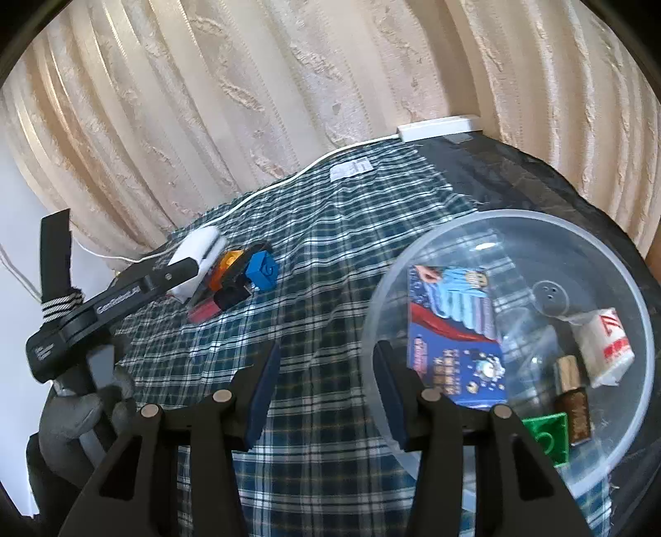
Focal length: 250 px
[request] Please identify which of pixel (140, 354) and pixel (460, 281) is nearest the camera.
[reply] pixel (460, 281)
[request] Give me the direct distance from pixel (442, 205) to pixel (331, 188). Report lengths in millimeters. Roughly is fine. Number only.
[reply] 200
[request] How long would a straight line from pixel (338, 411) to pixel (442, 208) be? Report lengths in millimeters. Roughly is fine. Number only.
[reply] 238
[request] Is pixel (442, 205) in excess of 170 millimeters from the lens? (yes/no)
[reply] Yes
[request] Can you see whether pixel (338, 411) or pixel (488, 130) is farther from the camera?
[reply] pixel (488, 130)
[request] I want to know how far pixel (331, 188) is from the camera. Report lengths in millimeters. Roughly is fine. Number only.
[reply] 404
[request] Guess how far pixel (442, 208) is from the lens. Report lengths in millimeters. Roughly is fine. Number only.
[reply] 263
